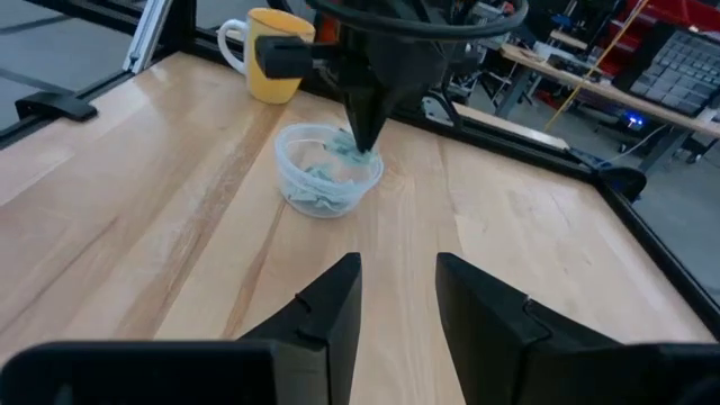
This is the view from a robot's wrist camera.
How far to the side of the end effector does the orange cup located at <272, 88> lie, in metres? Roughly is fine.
Left by 0.13 metres.
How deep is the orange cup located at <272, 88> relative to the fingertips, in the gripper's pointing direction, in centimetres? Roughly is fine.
41 centimetres.
